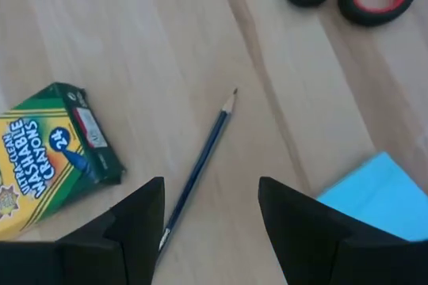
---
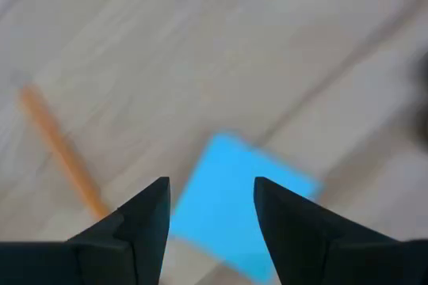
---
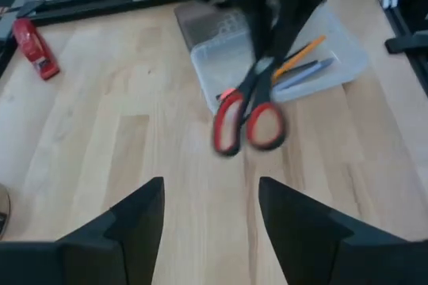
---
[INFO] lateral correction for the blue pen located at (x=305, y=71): right
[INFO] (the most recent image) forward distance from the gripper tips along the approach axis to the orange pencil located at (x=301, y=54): 30 cm
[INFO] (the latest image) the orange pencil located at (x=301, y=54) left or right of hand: right
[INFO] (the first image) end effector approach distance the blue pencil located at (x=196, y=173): 6 cm
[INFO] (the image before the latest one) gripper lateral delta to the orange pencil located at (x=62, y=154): left by 10 cm
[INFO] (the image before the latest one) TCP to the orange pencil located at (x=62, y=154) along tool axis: 7 cm
